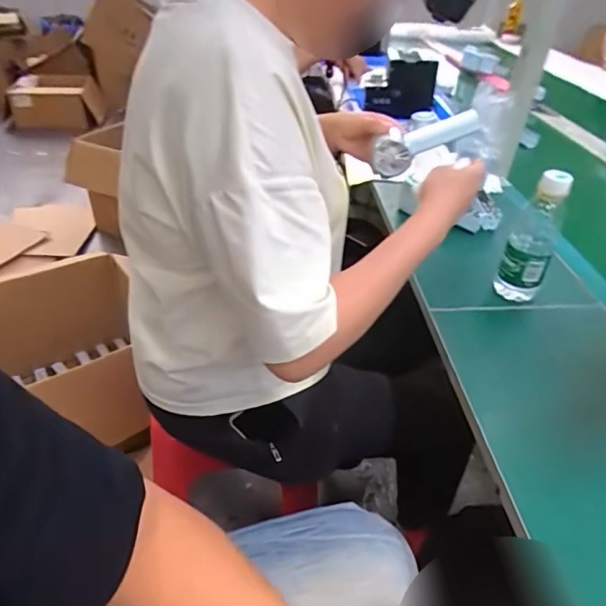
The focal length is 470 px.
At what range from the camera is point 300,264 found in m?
0.449

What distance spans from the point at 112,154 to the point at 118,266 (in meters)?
0.617

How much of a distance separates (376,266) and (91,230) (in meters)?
1.912

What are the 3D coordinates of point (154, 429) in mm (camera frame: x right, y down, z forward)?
(-353, 301, 1127)

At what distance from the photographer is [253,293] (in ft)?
1.433

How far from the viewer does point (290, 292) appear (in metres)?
0.445

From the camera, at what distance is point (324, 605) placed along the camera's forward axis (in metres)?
0.400

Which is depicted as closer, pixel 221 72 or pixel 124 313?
pixel 221 72

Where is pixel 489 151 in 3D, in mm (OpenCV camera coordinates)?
(406, -331, 1031)

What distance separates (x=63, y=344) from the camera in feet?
4.870

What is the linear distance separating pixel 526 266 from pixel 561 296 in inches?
3.02

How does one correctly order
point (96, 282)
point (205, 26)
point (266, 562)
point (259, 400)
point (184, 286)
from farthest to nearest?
point (96, 282) > point (259, 400) > point (184, 286) > point (205, 26) > point (266, 562)

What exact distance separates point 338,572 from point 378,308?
0.264 metres

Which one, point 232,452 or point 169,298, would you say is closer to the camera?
point 169,298

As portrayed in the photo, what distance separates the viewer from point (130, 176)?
1.513 feet

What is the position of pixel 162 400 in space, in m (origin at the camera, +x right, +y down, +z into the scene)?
(-0.195, 0.136, 0.657)

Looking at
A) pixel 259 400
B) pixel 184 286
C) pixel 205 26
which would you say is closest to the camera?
pixel 205 26

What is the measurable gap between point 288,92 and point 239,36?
0.105 m

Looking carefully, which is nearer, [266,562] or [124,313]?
[266,562]

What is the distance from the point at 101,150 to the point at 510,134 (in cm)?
147.0

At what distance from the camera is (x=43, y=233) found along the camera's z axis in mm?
2095

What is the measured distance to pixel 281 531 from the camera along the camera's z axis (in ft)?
1.516

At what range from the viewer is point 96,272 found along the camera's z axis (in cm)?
141.1
